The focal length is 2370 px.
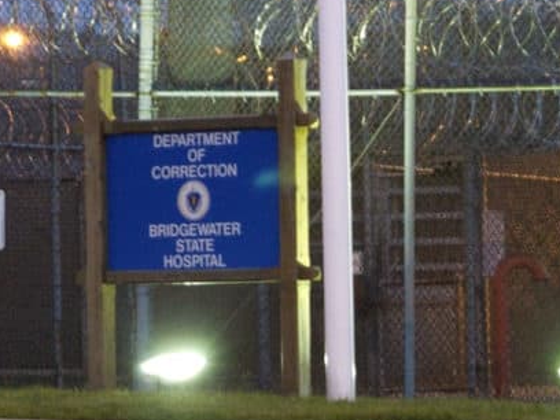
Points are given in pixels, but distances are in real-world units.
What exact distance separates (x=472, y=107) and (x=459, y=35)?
0.64 m

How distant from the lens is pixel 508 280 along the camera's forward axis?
17.3 m

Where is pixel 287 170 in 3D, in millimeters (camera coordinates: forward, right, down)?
(15491, 49, -256)

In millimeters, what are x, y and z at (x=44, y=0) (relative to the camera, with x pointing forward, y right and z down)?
(17623, -1735, -1547)

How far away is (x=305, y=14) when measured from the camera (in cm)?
1815

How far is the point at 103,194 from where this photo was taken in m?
16.2

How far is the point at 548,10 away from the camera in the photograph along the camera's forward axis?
16.5m

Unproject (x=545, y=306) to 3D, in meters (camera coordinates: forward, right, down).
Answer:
(20.36, 2.29, 0.84)

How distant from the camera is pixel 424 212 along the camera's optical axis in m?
21.1

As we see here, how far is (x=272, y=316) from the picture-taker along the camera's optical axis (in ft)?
66.0

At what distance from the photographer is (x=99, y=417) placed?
580 inches

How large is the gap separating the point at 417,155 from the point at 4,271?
259 inches

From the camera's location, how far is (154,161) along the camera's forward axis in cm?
1606

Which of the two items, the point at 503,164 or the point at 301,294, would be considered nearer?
the point at 301,294

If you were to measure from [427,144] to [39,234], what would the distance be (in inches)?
278

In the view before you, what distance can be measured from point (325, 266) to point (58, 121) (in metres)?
5.34

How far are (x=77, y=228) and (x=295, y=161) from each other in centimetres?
808

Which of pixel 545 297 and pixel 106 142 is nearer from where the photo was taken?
pixel 106 142

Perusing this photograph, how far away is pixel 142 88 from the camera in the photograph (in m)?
17.1

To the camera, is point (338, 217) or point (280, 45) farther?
point (280, 45)

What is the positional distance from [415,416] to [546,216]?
751 cm
